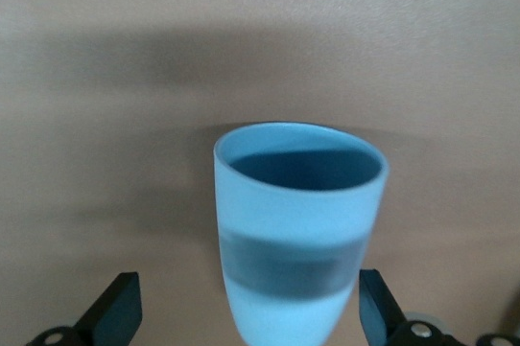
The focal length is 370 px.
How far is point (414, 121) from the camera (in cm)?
20.1
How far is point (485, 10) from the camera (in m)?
0.184
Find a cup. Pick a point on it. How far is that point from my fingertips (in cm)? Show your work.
Where the fingertips would meet: at (250, 277), depth: about 16.4 cm
Cup: at (293, 265), depth: about 15.6 cm
Ahead = object depth - fingertip depth = 15.6 - 16.4 = -0.8 cm
Right of the fingertips: about 1.8 cm
Down from the fingertips: about -0.8 cm
Total distance = sqrt(ahead^2 + right^2 + down^2) = sqrt((-0.8)^2 + 1.8^2 + (-0.8)^2) = 2.1 cm
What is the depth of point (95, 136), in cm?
20.7
